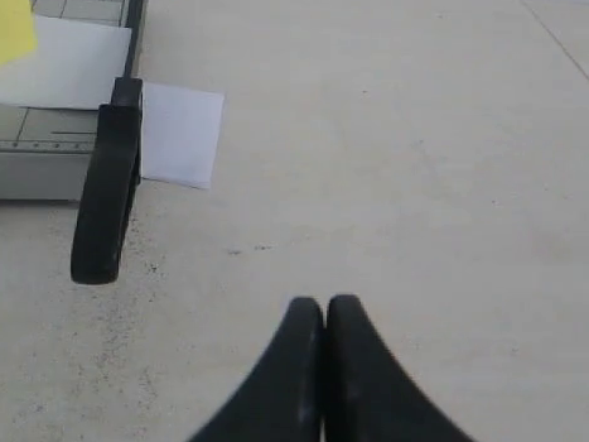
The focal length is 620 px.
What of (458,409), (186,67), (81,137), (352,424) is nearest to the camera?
(352,424)

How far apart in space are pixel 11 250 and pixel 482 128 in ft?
1.109

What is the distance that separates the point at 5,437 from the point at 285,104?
28.8 centimetres

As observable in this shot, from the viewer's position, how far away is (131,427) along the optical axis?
0.274 metres

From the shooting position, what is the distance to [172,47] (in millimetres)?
506

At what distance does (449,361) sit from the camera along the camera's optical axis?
31.6cm

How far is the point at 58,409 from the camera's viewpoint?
0.277 meters

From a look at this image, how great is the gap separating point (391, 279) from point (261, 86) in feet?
0.674

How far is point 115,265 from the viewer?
255 mm

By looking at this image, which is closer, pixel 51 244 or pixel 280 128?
pixel 51 244

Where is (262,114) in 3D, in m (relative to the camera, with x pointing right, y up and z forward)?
(-0.023, 0.078, 0.454)

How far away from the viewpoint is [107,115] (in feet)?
1.037

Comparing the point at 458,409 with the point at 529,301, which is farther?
the point at 529,301

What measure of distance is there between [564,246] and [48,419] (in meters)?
0.303

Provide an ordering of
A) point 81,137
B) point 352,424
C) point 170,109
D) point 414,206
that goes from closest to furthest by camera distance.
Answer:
point 352,424, point 81,137, point 414,206, point 170,109

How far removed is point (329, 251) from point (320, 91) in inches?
6.87

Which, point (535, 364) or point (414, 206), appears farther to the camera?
point (414, 206)

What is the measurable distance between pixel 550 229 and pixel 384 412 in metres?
0.358

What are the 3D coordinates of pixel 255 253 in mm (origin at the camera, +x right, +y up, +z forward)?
(-22, -18, 354)

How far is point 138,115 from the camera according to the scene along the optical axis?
321 millimetres

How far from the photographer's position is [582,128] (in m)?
0.498

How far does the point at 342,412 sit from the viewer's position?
0.087 meters

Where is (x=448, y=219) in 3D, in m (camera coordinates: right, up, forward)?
(0.099, 0.001, 0.394)
